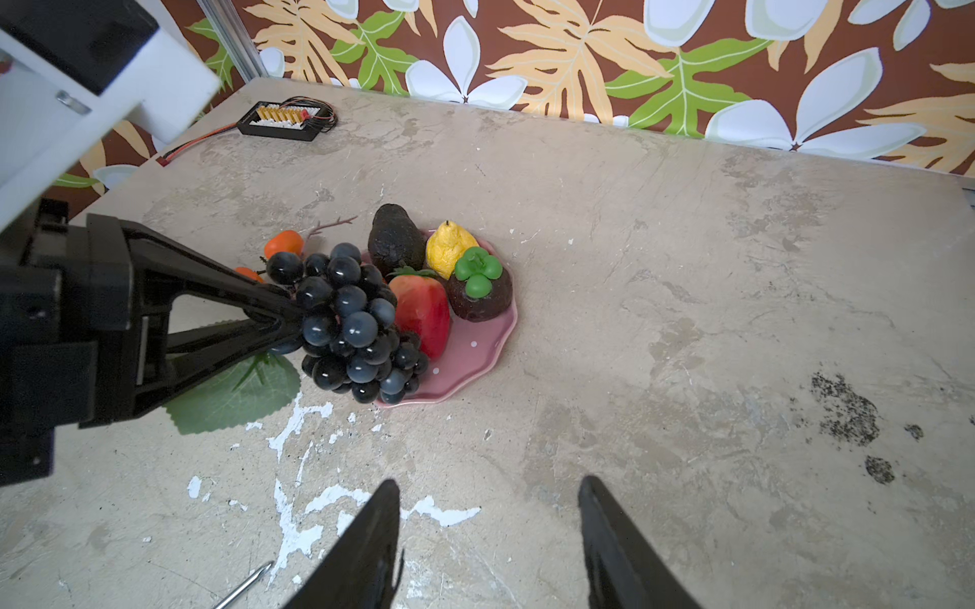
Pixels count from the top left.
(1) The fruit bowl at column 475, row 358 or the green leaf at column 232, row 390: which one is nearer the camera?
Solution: Should be the green leaf.
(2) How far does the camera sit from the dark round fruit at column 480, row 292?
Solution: It's 11.7 inches away.
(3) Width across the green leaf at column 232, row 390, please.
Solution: Looks like 1.1 inches.
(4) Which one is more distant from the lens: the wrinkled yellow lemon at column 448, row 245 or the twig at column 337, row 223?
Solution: It's the twig.
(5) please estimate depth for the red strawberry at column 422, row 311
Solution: About 11.8 inches from the camera.
